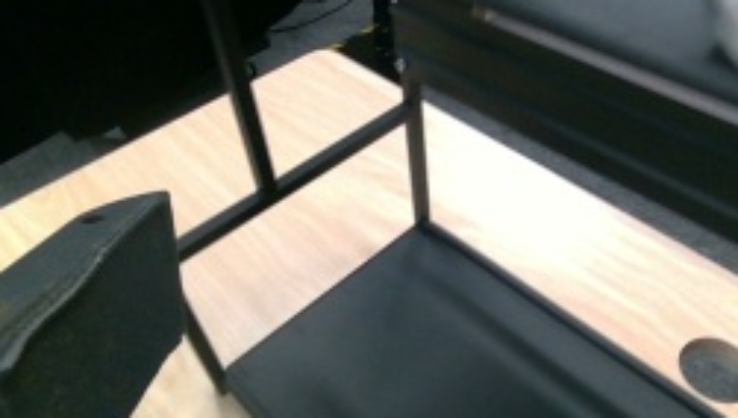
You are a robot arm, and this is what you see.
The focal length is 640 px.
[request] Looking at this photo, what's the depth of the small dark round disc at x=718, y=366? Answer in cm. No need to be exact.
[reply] 41 cm
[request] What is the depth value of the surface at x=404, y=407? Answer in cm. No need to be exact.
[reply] 40 cm
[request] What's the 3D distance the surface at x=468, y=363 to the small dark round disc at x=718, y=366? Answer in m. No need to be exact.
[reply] 0.17 m
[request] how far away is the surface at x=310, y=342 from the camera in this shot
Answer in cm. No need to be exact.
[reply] 44 cm
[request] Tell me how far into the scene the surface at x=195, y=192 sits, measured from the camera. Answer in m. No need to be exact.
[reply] 0.57 m
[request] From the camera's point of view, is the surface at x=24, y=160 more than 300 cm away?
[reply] no
